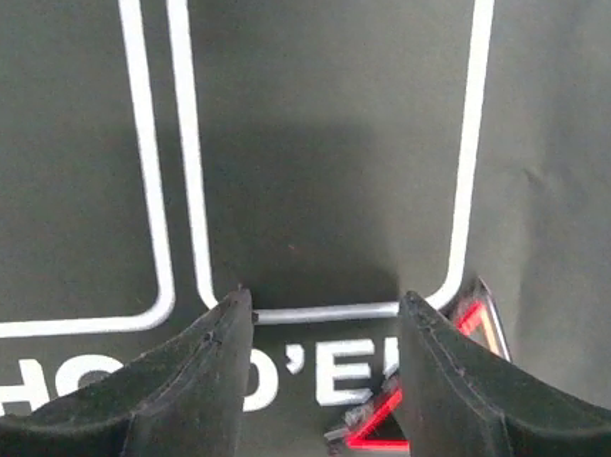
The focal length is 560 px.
How far does the camera sit from the point at 471,83?
A: 22 cm
B: 57 cm
C: 13 cm
D: 35 cm
C
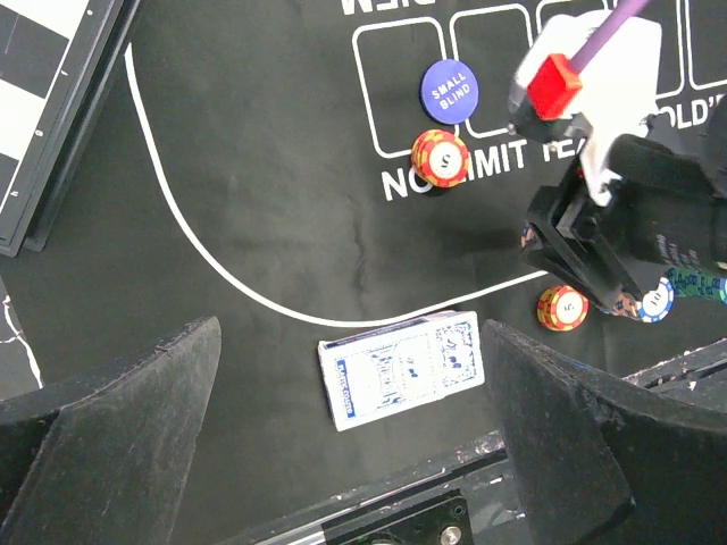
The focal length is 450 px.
How far does the camera sit from the point at 285,278?
A: 65 cm
B: 33 cm
B
